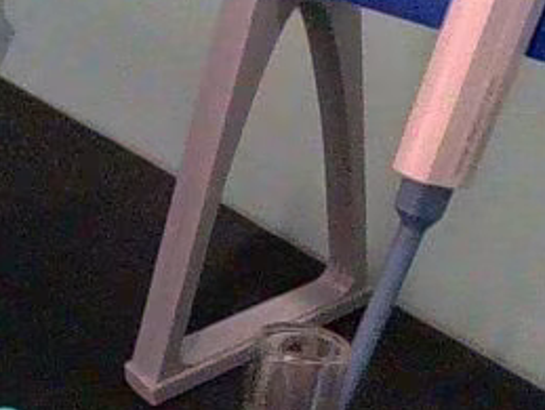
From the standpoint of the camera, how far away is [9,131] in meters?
0.706

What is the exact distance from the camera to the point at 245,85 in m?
0.367

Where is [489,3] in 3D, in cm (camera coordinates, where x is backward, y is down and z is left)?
(-25.2, -6.0, -6.4)

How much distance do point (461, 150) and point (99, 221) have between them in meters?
0.360

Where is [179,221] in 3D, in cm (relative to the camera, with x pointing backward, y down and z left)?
(-39.4, 0.8, 4.4)

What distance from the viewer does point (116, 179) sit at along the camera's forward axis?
63.6 cm

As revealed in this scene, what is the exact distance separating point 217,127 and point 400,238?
11.7cm

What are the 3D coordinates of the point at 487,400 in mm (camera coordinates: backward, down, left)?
(-436, 103, -112)

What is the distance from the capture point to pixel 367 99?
19.23 inches

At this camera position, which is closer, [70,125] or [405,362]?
[405,362]

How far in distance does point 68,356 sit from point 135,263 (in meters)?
0.102

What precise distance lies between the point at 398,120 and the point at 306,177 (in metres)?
0.092

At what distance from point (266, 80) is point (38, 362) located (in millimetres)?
239

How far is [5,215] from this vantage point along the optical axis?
1.893ft

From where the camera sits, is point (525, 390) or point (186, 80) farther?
point (186, 80)

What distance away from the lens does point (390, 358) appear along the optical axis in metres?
0.462

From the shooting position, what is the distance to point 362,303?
0.503 m

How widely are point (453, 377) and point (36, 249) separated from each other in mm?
276

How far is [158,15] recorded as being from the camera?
0.619m

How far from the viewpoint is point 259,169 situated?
1.913 feet

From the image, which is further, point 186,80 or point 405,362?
point 186,80
